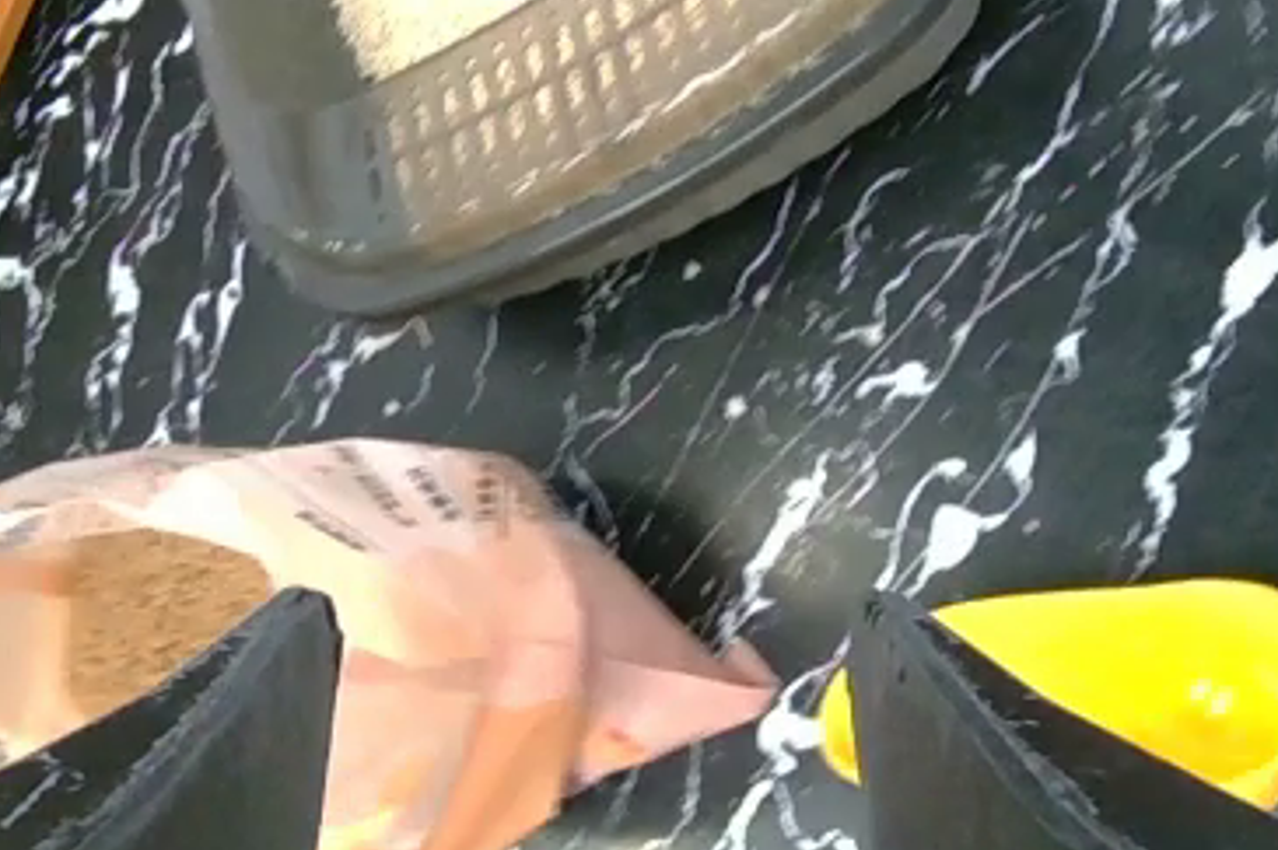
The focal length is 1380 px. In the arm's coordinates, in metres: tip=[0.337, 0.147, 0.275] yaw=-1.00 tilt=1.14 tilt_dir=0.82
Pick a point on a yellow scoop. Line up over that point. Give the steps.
Yellow scoop: at (1227, 676)
Going straight down, the gripper lands at: (1068, 693)
Gap right in the image ≈ 0.045 m
Gap up in the image ≈ 0.001 m
Image right, in the arm's axes = (cos(yaw), sin(yaw)) = (cos(-1.00), sin(-1.00)) = (0.540, -0.841)
Image up, in the arm's axes = (-sin(yaw), cos(yaw)) = (0.841, 0.540)
Move = gap right × image right + gap up × image up = 0.045 × (0.540, -0.841) + 0.001 × (0.841, 0.540) = (0.025, -0.037) m
Target = tip + move = (0.337, 0.147) + (0.025, -0.037) = (0.362, 0.110) m
Length of the move = √(0.025² + (-0.037)²) = 0.045 m
Lined up to begin with (within 0.02 m)? 0.045 ≥ 0.02, so no
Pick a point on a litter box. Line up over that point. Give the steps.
Litter box: at (716, 50)
Going straight down, the gripper lands at: (1068, 693)
Gap right in the image ≈ -0.061 m
Gap up in the image ≈ 0.165 m
Image right, in the arm's axes = (cos(yaw), sin(yaw)) = (cos(-1.00), sin(-1.00)) = (0.540, -0.841)
Image up, in the arm's axes = (-sin(yaw), cos(yaw)) = (0.841, 0.540)
Move = gap right × image right + gap up × image up = -0.061 × (0.540, -0.841) + 0.165 × (0.841, 0.540) = (0.106, 0.140) m
Target = tip + move = (0.337, 0.147) + (0.106, 0.140) = (0.443, 0.287) m
Length of the move = √(0.106² + 0.140²) = 0.176 m
Lined up to begin with (within 0.02 m)? 0.176 ≥ 0.02, so no
